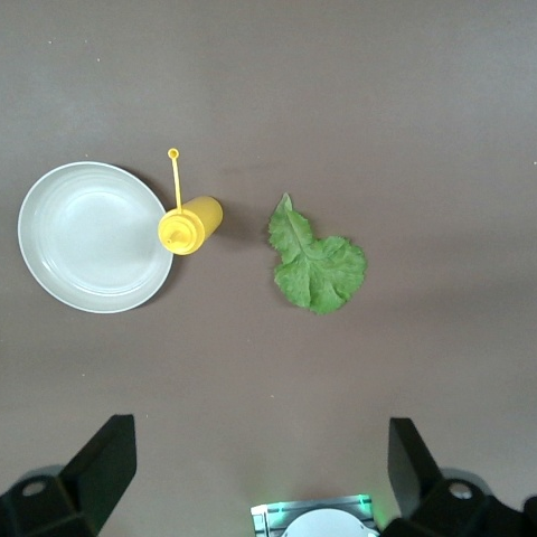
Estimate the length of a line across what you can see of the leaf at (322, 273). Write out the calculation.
True span ≈ 14.1 cm
Endpoints: (270, 234), (352, 295)
Span in the image = √((352 − 270)² + (295 − 234)²) = 102 px
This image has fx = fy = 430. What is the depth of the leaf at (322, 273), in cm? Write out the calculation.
Depth = focal length × true span ÷ span in the image = 430 × 14.1 ÷ 102 = 59.4 cm
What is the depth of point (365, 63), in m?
0.524
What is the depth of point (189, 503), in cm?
69.2
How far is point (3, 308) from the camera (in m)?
0.599
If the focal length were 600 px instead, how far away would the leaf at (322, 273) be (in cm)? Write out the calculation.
Depth = focal length × true span ÷ span in the image = 600 × 14.1 ÷ 102 = 82.9 cm
